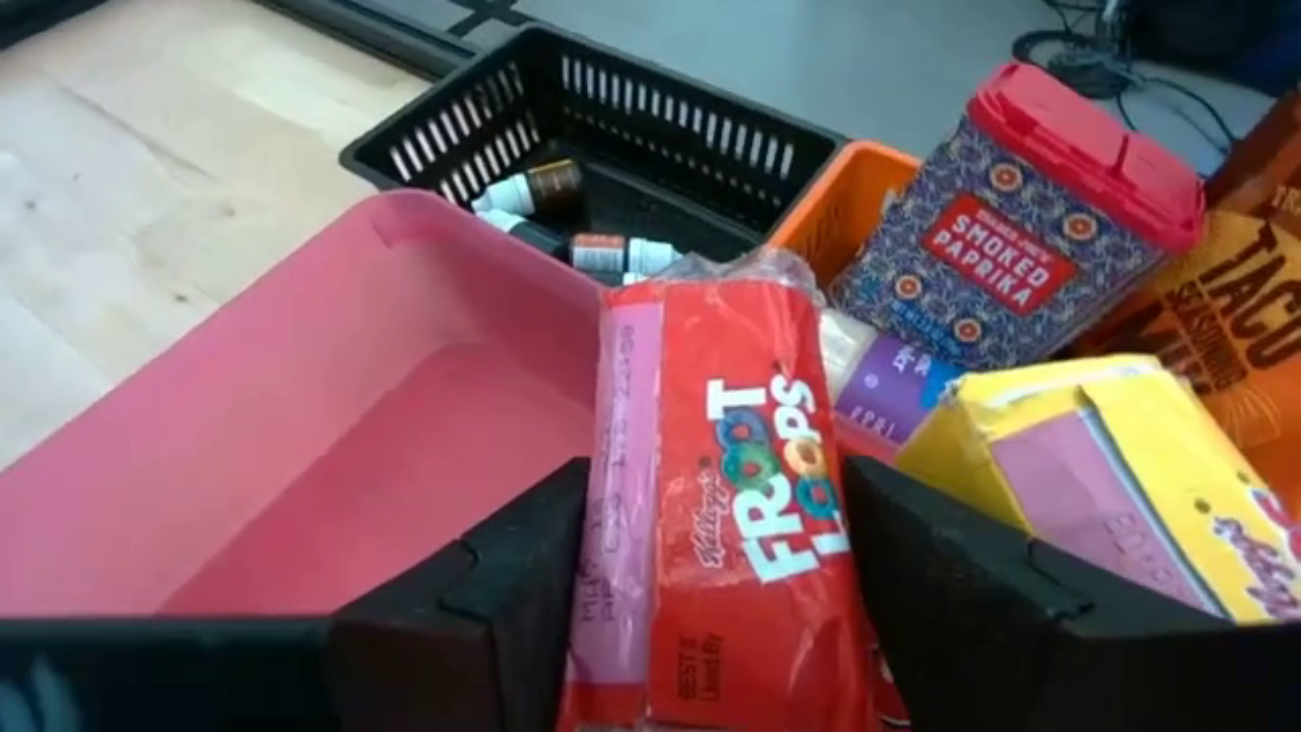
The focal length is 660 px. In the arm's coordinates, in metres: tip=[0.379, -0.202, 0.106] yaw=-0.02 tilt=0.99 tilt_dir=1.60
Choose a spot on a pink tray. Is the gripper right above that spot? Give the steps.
Pink tray: at (368, 403)
Spot straight below the gripper: (716, 479)
Error right in the image ≈ -0.123 m
Error up in the image ≈ 0.083 m
Image right, in the arm's axes = (cos(yaw), sin(yaw)) = (cos(-0.02), sin(-0.02)) = (1.000, -0.020)
Image up, in the arm's axes = (-sin(yaw), cos(yaw)) = (0.020, 1.000)
Move = error right × image right + error up × image up = -0.123 × (1.000, -0.020) + 0.083 × (0.020, 1.000) = (-0.121, 0.085) m
Goal = tip + move = (0.379, -0.202) + (-0.121, 0.085) = (0.258, -0.117) m
Distance to move = √((-0.121)² + 0.085²) = 0.148 m
Lined up (within 0.02 m)? 0.148 ≥ 0.02, so no
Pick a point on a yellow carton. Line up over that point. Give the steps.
Yellow carton: at (1078, 446)
Spot straight below the gripper: (716, 479)
Error right in the image ≈ 0.048 m
Error up in the image ≈ -0.006 m (measured parallel to the ground, though from here the point appears above the landing spot)
Image right, in the arm's axes = (cos(yaw), sin(yaw)) = (cos(-0.02), sin(-0.02)) = (1.000, -0.020)
Image up, in the arm's axes = (-sin(yaw), cos(yaw)) = (0.020, 1.000)
Move = error right × image right + error up × image up = 0.048 × (1.000, -0.020) + (-0.006) × (0.020, 1.000) = (0.048, -0.007) m
Goal = tip + move = (0.379, -0.202) + (0.048, -0.007) = (0.427, -0.209) m
Distance to move = √(0.048² + (-0.007)²) = 0.049 m
Lined up to begin with (within 0.02 m)? 0.049 ≥ 0.02, so no
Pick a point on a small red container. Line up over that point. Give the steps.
Small red container: at (1049, 204)
Spot straight below the gripper: (716, 479)
Error right in the image ≈ 0.090 m
Error up in the image ≈ 0.084 m
Image right, in the arm's axes = (cos(yaw), sin(yaw)) = (cos(-0.02), sin(-0.02)) = (1.000, -0.020)
Image up, in the arm's axes = (-sin(yaw), cos(yaw)) = (0.020, 1.000)
Move = error right × image right + error up × image up = 0.090 × (1.000, -0.020) + 0.084 × (0.020, 1.000) = (0.092, 0.082) m
Goal = tip + move = (0.379, -0.202) + (0.092, 0.082) = (0.471, -0.120) m
Distance to move = √(0.092² + 0.082²) = 0.123 m
Lined up to begin with (within 0.02 m)? 0.123 ≥ 0.02, so no
